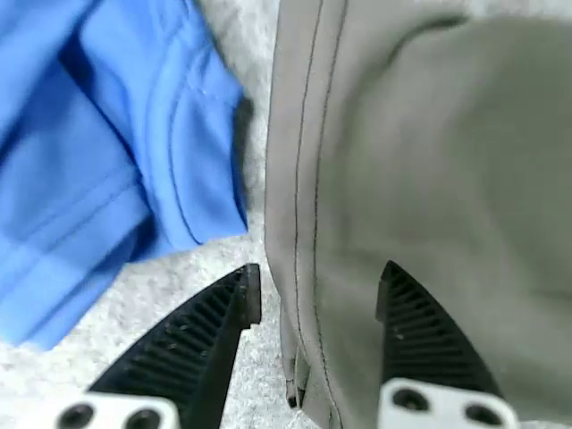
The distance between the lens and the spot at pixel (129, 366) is 8.5 cm.
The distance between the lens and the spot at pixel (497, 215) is 13.1 cm.
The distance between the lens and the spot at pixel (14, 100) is 9.6 cm.
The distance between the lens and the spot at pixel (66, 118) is 10.7 cm.
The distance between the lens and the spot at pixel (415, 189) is 13.1 cm.
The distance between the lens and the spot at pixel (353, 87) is 12.1 cm.
